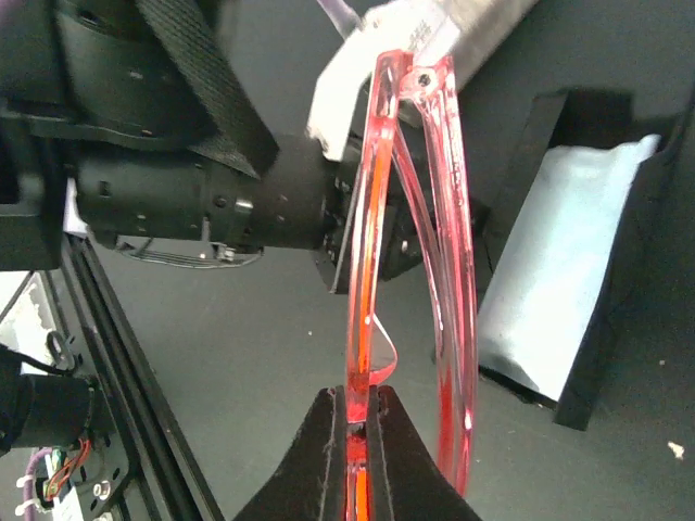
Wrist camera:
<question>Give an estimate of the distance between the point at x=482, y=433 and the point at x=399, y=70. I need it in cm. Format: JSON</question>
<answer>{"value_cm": 19.5}</answer>
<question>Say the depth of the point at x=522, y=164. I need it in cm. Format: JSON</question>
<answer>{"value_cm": 23.2}</answer>
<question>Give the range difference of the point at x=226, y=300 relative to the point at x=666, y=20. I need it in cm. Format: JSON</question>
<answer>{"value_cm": 13.0}</answer>
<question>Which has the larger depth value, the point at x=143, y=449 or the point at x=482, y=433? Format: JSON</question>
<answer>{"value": "point at x=143, y=449"}</answer>
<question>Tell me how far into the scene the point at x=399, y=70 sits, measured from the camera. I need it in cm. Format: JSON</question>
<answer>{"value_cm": 9.3}</answer>
